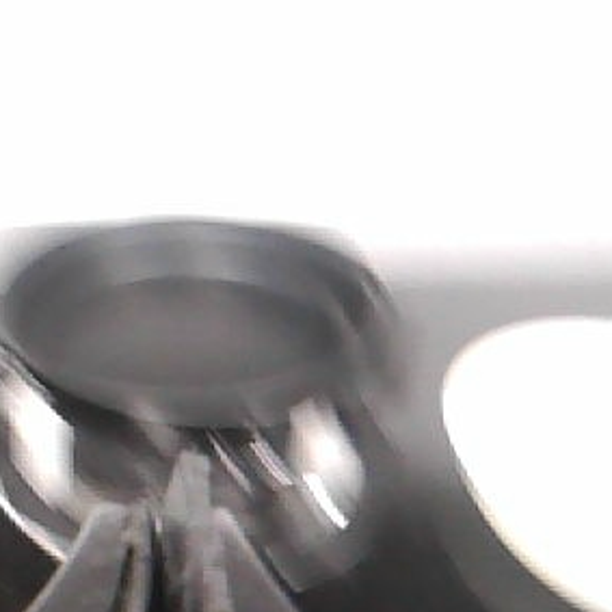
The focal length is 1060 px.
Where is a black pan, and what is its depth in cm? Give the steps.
Location: (180, 323)
Endpoints: (5, 309), (385, 338)
Size in pixels = √((385 - 5)² + (338 - 309)²) = 381 px
True size ≈ 14.9 cm
Distance = focal length × true size / size in pixels = 1060 × 14.9 / 381 = 41.5 cm
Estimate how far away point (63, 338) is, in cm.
43.2
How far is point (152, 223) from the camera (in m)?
0.498
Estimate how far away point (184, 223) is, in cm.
50.0
